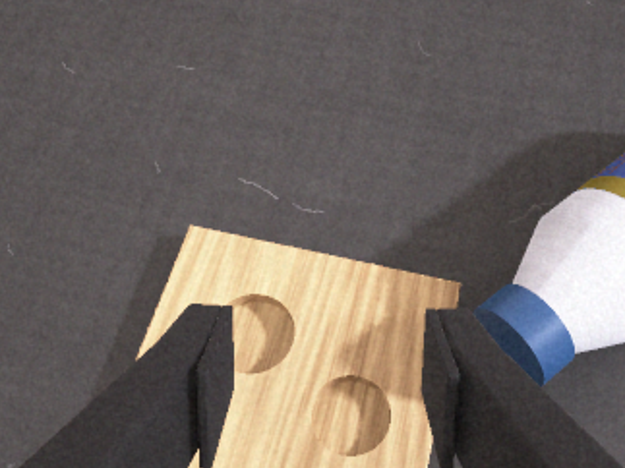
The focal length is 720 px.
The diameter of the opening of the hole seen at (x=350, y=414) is 0.026 metres.
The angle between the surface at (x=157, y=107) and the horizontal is 0°.
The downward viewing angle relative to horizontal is 61°.
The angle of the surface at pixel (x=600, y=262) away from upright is 65°.
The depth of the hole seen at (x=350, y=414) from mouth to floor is 0.006 metres.
